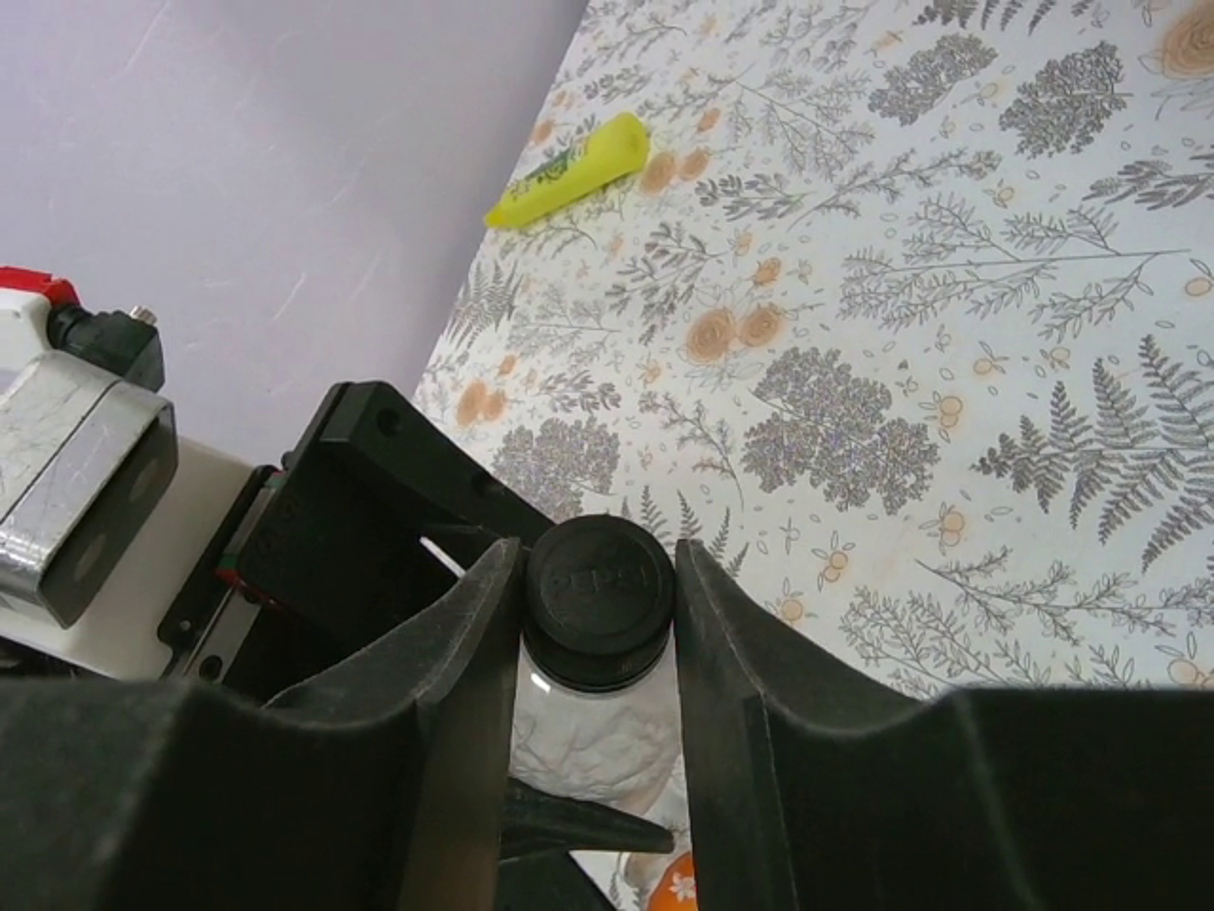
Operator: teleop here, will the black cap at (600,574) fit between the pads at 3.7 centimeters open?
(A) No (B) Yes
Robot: B
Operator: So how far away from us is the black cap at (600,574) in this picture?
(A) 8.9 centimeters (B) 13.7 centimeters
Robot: B
